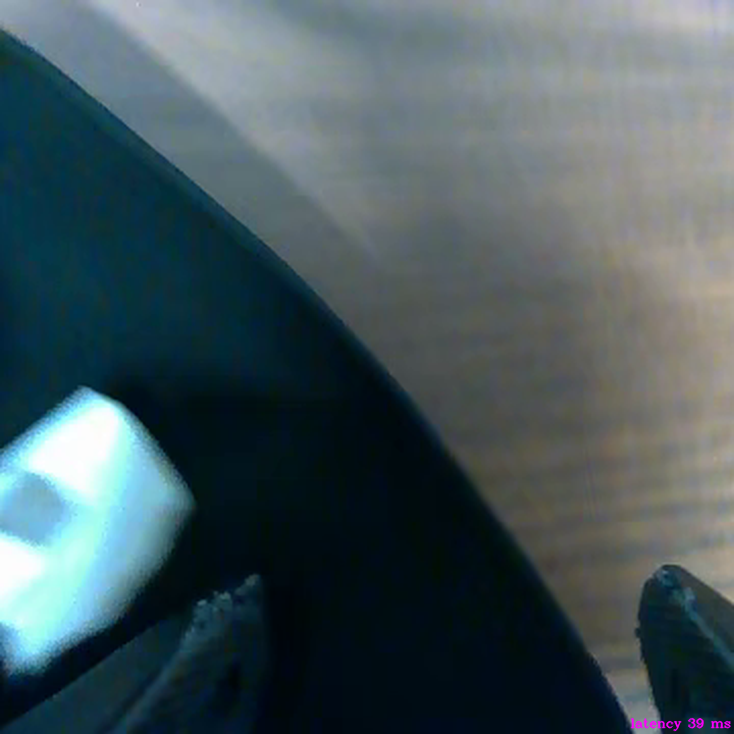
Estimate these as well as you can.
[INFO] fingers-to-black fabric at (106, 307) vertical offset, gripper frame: up: 2.6 cm
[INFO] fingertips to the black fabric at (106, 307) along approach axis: 5.0 cm
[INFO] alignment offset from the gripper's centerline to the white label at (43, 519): left: 6.9 cm and up: 0.1 cm
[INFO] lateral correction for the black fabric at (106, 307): left
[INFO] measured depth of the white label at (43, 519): 11.0 cm
